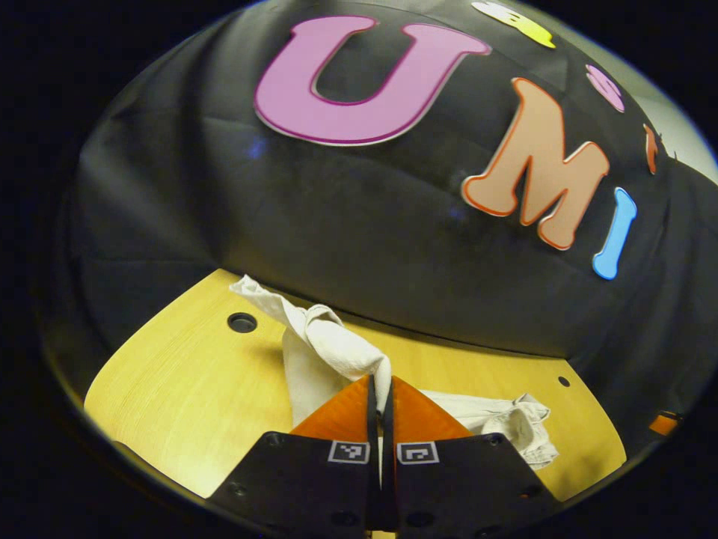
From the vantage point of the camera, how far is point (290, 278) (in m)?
0.445

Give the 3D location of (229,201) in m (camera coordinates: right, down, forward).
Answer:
(-0.229, -0.135, 0.361)

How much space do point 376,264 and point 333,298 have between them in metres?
0.121

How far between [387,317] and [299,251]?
0.225m

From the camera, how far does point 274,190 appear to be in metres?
0.346

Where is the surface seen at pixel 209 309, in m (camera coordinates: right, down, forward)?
(-0.278, 0.081, 0.376)

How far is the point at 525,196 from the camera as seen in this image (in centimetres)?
29.5

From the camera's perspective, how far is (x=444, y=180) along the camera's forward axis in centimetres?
30.5

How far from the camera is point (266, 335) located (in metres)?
0.377

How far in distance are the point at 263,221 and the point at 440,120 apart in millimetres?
328

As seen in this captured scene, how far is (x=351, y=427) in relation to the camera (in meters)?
0.077

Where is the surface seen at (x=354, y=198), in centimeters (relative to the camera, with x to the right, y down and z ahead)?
(-0.9, -11.8, 34.0)

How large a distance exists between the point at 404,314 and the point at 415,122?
0.383 m

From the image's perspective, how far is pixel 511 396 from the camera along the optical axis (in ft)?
1.203

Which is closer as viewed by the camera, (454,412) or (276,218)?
(454,412)

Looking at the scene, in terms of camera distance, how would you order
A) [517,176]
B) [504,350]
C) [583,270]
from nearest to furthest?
1. [517,176]
2. [583,270]
3. [504,350]

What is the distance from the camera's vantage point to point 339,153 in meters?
0.302

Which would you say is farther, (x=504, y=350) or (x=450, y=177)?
(x=504, y=350)

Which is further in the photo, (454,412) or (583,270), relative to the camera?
(583,270)

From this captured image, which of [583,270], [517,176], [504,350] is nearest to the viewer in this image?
[517,176]

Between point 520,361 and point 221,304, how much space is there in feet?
2.417

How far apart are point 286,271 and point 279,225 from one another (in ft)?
0.334

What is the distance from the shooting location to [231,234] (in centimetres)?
40.1
